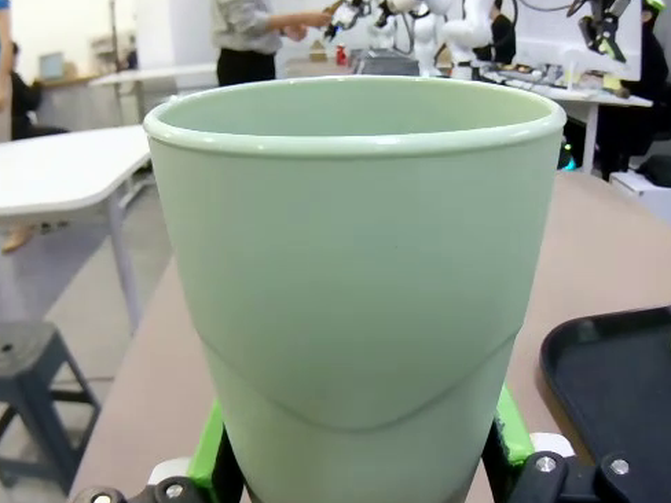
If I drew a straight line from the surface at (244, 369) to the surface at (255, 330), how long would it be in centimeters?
1.0 cm
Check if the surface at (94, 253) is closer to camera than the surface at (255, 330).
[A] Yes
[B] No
B
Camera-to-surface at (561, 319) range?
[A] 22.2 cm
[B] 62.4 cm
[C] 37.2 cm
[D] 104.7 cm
C
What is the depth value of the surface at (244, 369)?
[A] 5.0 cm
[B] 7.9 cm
B
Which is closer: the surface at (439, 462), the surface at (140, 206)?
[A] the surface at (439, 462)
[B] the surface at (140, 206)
A
